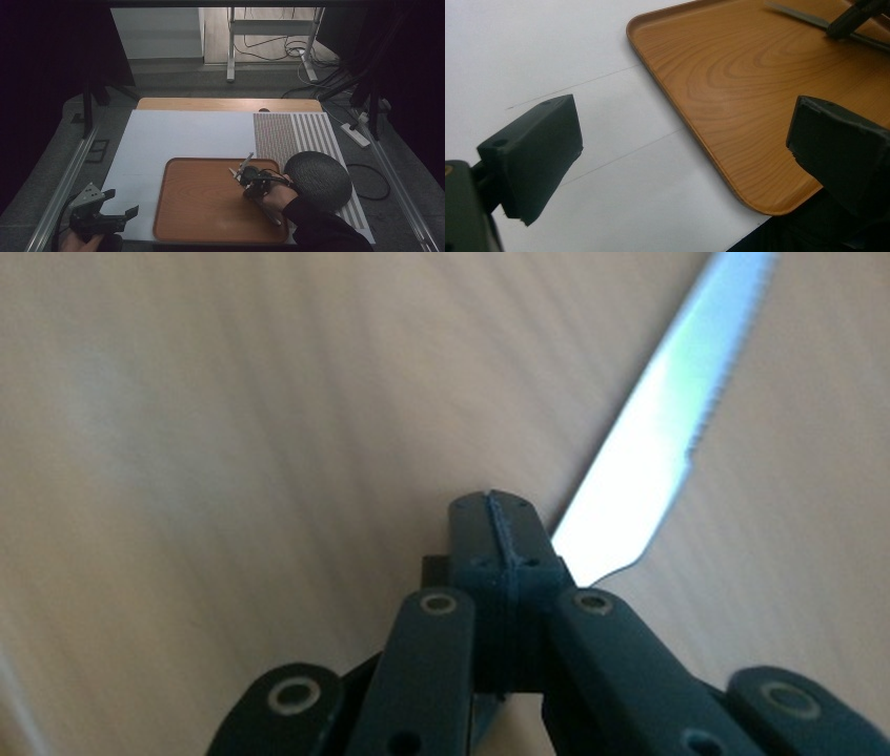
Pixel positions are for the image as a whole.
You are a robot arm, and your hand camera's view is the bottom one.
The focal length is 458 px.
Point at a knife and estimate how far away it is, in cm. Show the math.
Pixel: (670, 410)
Endpoints: (632, 393), (700, 431)
Span in pixels = √((700 − 632)² + (431 − 393)²) = 78 px
True span ≈ 1.9 cm
Distance = focal length × true span / span in pixels = 458 × 1.9 / 78 = 11.2 cm
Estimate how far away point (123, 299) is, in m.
0.116
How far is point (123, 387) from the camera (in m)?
0.117
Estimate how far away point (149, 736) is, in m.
0.118
